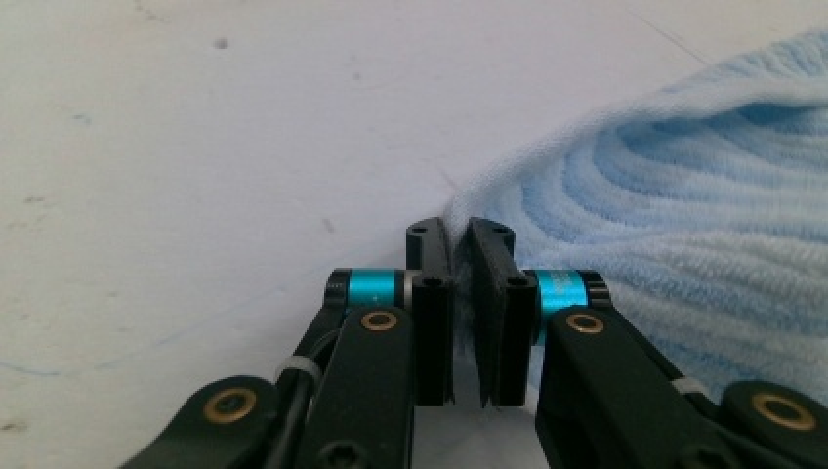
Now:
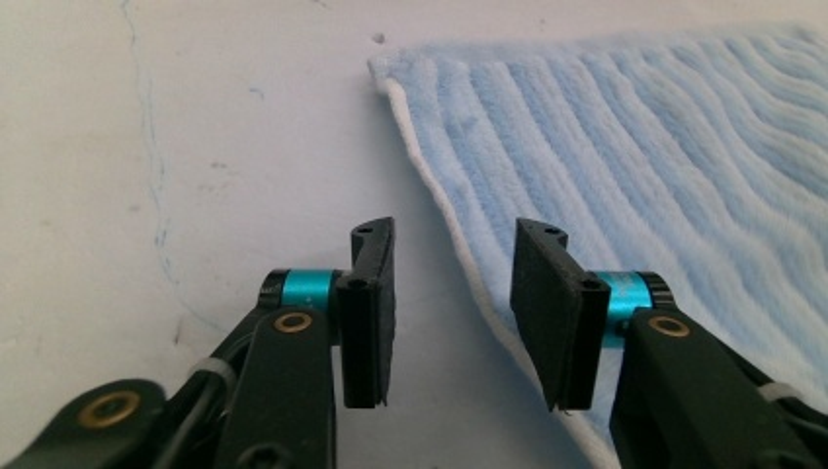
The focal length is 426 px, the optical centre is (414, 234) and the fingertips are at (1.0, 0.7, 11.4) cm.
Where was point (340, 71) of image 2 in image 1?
[179, 82]
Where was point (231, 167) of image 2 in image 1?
[49, 199]
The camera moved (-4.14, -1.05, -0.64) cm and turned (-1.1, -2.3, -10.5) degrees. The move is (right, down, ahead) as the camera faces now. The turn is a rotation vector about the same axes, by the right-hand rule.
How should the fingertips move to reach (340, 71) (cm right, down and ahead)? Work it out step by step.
In image 1: (179, 82)
Lens distortion: small
With the camera's turn undone = (179, 82) rotated by (1.1, 2.3, 10.5) degrees = (231, 37)
Disparity in x = 231 − 340 = -109 px
Pixels from centre = 231 − 414 = -183 px
Depth = (focal length × move right − pixels from centre × move ahead) / disparity = (426 × (-4.14) − (-183) × (-0.64)) / (-109) = (-1763.64 − 117.12) / (-109) = -1880.76 / (-109) = 17.3 cm
Right of the camera = (x − centre x) × depth / focal length = (340 − 414) × 17.3 / 426 = -3.0 cm
Down from the camera = (y − centre y) × depth / focal length = (71 − 234) × 17.3 / 426 = -6.6 cm
From the fingertips = (right, down, depth) − fingertips = (-3.0, -6.6, 17.3) − (1.0, 0.7, 11.4) = (-4.0, -7.3, 5.9) cm
If I closed now, would that point be between the fingertips? no
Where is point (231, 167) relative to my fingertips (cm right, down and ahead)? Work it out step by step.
In image 1: (49, 199)
Lens distortion: small
With the camera's turn undone = (49, 199) rotated by (1.1, 2.3, 10.5) degrees = (89, 130)
Disparity in x = 89 − 231 = -142 px
Pixels from centre = 89 − 414 = -325 px
Depth = (focal length × move right − pixels from centre × move ahead) / disparity = (426 × (-4.14) − (-325) × (-0.64)) / (-142) = (-1763.64 − 208) / (-142) = -1971.64 / (-142) = 13.9 cm
Right of the camera = (x − centre x) × depth / focal length = (231 − 414) × 13.9 / 426 = -6.0 cm
Down from the camera = (y − centre y) × depth / focal length = (167 − 234) × 13.9 / 426 = -2.2 cm
From the fingertips = (right, down, depth) − fingertips = (-6.0, -2.2, 13.9) − (1.0, 0.7, 11.4) = (-7.0, -2.9, 2.5) cm
If I closed now, would that point be between the fingertips? no
